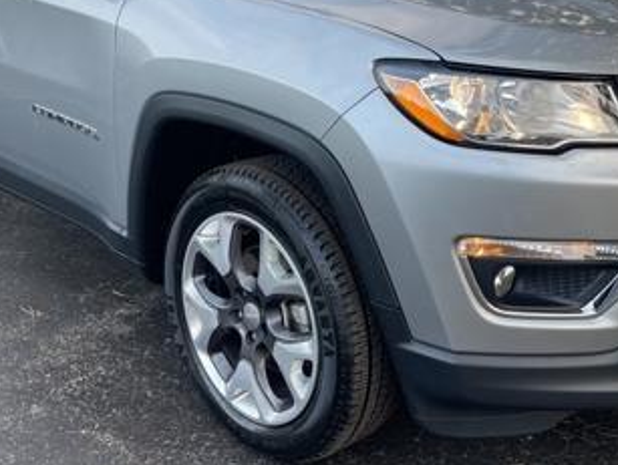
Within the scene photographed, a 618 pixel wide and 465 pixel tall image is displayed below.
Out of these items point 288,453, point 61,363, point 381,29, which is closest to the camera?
point 381,29

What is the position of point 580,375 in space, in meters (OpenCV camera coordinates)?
(0.59, 0.31, 2.24)

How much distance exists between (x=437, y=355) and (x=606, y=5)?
96 centimetres

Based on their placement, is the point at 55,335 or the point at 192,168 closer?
the point at 192,168

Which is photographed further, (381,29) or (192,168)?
(192,168)

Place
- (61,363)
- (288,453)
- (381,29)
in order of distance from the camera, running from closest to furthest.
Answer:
(381,29) → (288,453) → (61,363)

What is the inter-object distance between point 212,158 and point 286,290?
547 millimetres

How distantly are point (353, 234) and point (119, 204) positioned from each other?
104cm

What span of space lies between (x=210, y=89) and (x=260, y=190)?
0.31m

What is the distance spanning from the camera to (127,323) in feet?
12.5

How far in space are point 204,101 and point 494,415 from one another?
1.08 meters

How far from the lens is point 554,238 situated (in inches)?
85.2

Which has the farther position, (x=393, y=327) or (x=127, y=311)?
(x=127, y=311)

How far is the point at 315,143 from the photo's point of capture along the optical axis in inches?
94.1

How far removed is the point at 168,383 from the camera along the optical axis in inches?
132

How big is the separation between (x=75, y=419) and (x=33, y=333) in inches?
27.2

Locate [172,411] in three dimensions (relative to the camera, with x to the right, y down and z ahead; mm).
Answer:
(-412, 537, 3190)

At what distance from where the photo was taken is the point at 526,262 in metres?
2.20

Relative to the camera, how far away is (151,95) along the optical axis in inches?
113

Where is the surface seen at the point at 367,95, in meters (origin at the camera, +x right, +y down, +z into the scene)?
(0.13, -0.31, 2.29)

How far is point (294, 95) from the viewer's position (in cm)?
243

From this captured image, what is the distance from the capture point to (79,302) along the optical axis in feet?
13.2

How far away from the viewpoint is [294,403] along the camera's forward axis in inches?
108
